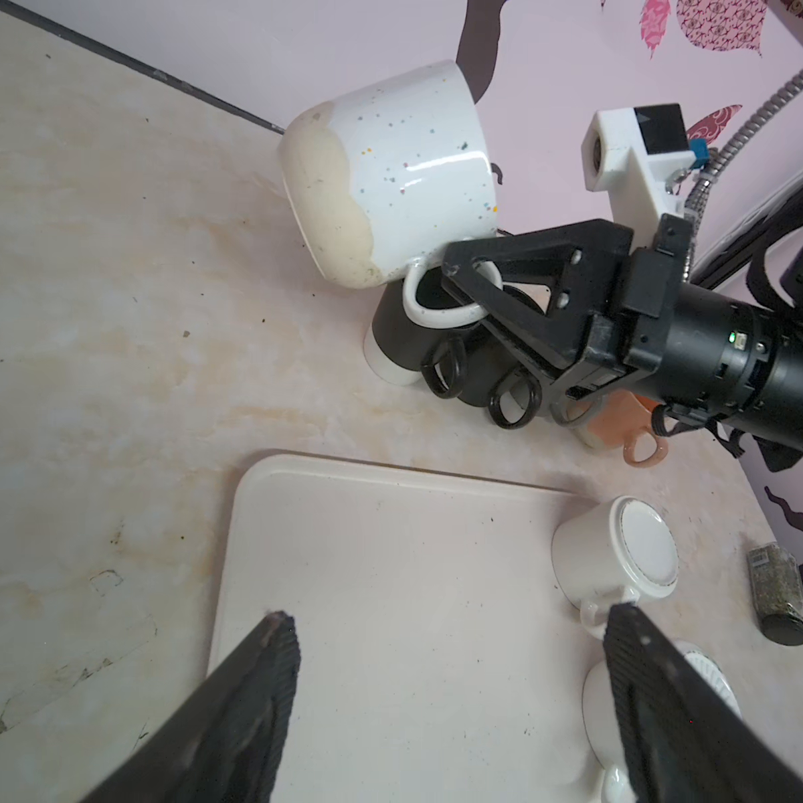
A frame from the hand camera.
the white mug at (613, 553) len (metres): 0.108
